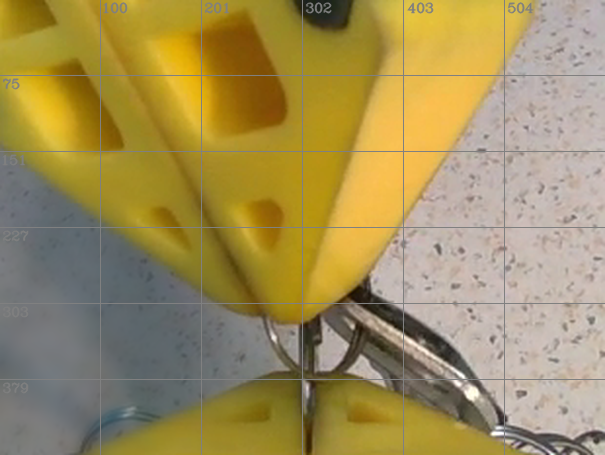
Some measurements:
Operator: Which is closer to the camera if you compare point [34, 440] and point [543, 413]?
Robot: Point [543, 413]
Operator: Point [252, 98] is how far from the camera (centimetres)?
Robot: 6.5 cm
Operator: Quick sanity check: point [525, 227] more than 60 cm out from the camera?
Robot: No
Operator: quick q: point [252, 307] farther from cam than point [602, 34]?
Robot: No
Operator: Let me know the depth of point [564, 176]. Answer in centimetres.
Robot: 29.6 cm
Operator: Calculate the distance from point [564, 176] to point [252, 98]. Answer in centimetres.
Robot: 25.4 cm
